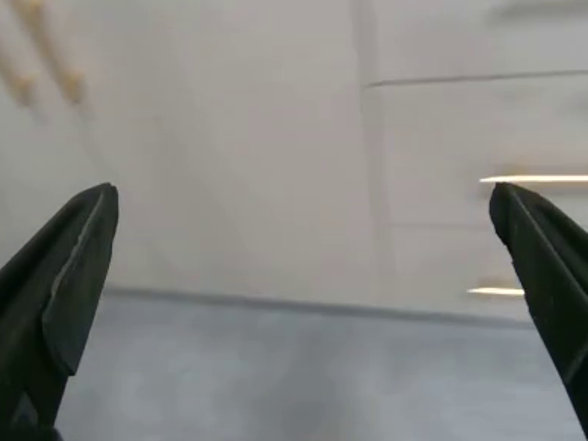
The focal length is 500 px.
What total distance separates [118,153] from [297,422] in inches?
20.51

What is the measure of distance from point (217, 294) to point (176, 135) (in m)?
0.364

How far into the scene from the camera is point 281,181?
660 millimetres

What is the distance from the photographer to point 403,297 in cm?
79.2

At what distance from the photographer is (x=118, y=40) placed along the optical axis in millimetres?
542

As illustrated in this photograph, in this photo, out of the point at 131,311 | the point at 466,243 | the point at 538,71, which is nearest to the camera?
the point at 538,71

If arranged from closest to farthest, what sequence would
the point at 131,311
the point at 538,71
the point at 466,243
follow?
the point at 538,71
the point at 466,243
the point at 131,311

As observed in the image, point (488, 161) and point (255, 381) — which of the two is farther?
point (255, 381)

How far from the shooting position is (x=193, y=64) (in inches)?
21.63

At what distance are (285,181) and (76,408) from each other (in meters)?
0.642

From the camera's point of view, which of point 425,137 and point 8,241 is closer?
point 425,137

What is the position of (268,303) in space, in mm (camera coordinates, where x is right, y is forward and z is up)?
(-51, 1009, -169)

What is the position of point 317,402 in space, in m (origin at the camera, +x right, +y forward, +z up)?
(0.039, 0.853, -0.310)

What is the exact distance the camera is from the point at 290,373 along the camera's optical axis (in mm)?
898

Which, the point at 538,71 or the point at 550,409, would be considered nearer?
the point at 538,71

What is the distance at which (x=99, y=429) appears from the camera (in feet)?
2.916

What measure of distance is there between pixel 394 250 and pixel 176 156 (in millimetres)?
333

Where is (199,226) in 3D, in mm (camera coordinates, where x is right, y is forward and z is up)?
(-147, 764, -9)

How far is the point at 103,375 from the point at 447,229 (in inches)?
28.17

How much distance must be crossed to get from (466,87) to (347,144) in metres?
0.147

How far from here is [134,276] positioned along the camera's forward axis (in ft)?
2.983

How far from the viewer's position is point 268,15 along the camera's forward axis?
49.2 cm

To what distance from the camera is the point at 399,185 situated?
0.624 meters
